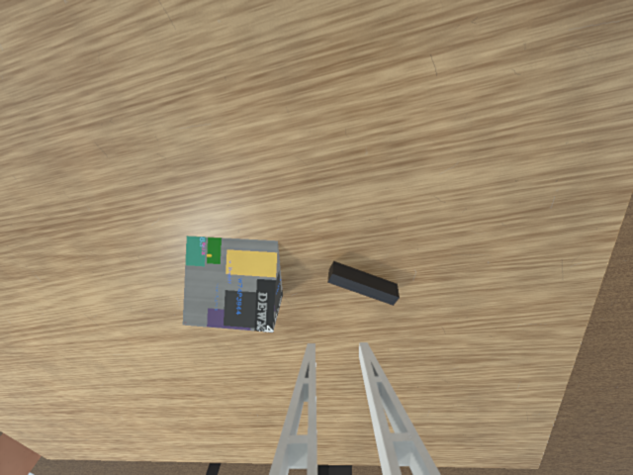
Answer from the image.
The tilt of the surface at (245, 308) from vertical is 56°.
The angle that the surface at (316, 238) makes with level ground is 0°.
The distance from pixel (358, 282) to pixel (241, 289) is 10.1 cm.
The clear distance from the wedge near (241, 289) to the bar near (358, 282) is 4.4 cm.
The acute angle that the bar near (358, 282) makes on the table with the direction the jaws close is 21°.
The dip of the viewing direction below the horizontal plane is 54°.
